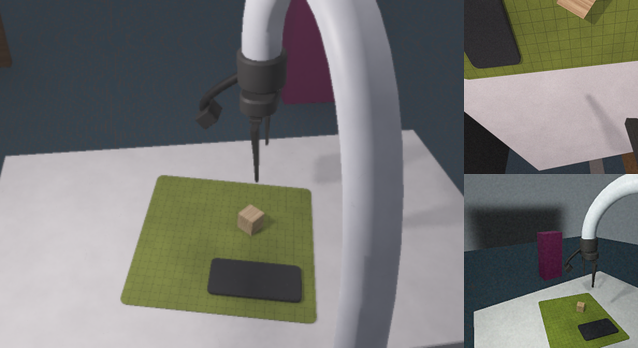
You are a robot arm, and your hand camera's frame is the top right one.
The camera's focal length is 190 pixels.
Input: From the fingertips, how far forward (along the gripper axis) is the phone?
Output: 168 mm.
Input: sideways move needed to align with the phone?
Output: Around 93 mm left.
